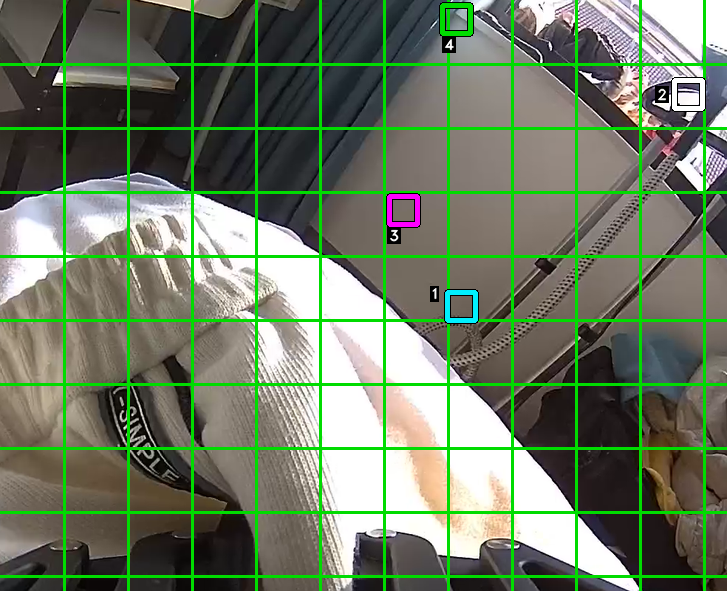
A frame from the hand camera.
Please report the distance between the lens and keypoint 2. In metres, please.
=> 0.96 m
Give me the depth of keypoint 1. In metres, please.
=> 1.48 m
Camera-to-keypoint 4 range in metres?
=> 1.31 m
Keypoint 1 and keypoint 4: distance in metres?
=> 0.77 m
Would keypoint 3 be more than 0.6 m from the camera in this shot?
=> yes
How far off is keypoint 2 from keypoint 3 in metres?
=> 0.81 m
